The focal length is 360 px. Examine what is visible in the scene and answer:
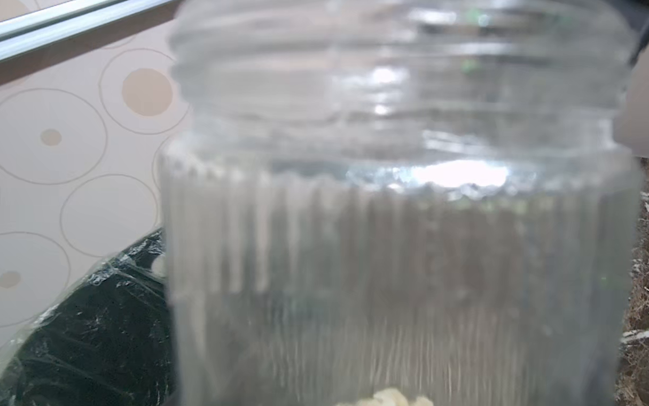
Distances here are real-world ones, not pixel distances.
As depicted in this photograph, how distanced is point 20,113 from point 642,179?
2.685ft

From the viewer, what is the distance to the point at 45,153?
0.478 m

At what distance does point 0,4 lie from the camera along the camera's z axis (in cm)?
41.8

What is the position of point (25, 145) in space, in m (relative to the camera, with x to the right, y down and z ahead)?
(-0.328, -0.065, 0.466)

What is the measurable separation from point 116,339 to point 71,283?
241 mm

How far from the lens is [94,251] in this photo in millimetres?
534

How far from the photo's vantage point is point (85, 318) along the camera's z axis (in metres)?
0.320

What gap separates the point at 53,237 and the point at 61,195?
1.93 inches

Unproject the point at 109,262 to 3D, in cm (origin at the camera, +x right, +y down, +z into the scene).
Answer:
(-16.7, 4.2, 32.9)

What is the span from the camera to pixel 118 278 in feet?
1.091

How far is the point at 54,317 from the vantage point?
0.994 feet

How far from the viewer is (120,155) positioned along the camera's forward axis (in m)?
0.523

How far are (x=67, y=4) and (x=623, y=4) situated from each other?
0.509 meters

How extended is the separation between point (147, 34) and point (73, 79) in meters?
0.098

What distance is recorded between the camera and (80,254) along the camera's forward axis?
1.728 feet

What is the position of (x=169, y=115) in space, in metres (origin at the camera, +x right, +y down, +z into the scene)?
(-0.211, -0.118, 0.542)

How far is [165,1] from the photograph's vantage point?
1.531ft
